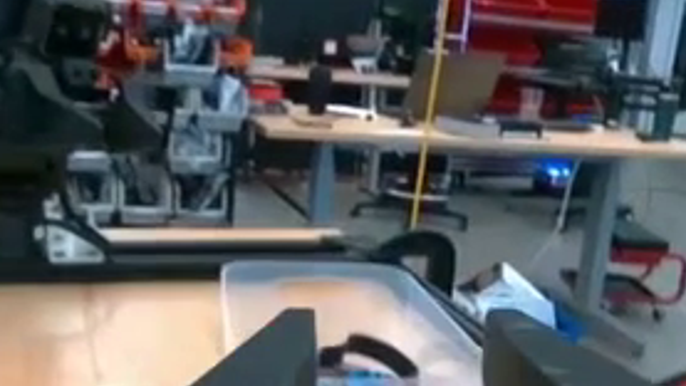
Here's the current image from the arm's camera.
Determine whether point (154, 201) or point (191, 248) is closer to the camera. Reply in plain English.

I'd say point (191, 248).

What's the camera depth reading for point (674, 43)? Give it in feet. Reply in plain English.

Point (674, 43) sits about 18.2 feet away.

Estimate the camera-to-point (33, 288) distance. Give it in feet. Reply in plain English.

The camera is 2.3 feet from point (33, 288).

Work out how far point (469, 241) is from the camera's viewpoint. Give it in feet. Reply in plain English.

Depth: 12.4 feet.

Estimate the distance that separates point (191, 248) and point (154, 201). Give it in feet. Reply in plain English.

Around 5.5 feet.

